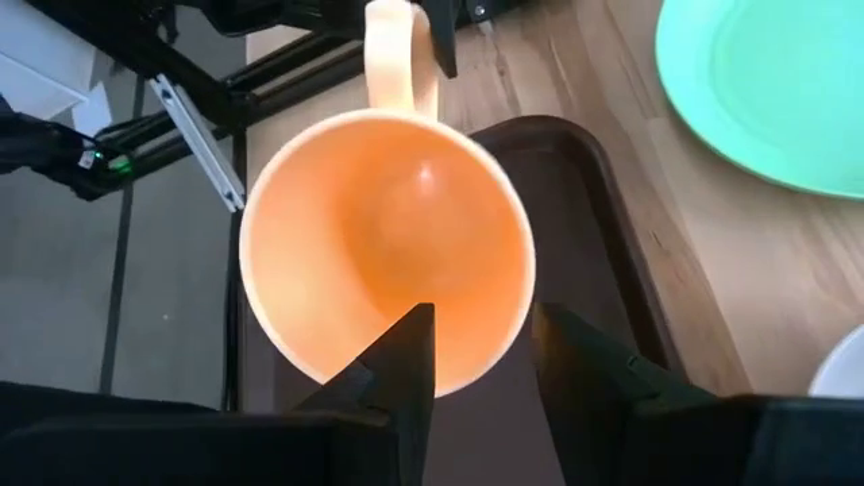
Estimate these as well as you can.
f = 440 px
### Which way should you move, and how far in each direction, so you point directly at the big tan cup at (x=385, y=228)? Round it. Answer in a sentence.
To face the big tan cup at (x=385, y=228) head-on, the hand should translate 3 centimetres left and 0 centimetres up.

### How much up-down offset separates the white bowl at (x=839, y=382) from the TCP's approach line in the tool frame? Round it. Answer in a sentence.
From the hand camera's perspective, the white bowl at (x=839, y=382) is offset from the gripper centerline by 9 centimetres down.

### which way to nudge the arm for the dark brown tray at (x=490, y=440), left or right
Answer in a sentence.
The lateral correction needed for the dark brown tray at (x=490, y=440) is to the right.

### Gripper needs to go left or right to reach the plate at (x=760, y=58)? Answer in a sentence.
With respect to the fingers, the plate at (x=760, y=58) is located on the right.

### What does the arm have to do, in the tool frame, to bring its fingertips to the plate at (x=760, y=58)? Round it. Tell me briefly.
You'd move 23 centimetres right, 7 centimetres up and 26 centimetres forward.

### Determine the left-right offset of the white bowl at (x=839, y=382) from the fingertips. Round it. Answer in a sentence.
The side offset from the fingertips to the white bowl at (x=839, y=382) works out to 19 centimetres right.

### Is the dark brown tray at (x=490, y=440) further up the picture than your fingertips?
No.

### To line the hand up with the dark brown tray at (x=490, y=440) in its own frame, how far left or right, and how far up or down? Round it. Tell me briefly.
Go 3 centimetres right and 19 centimetres down.

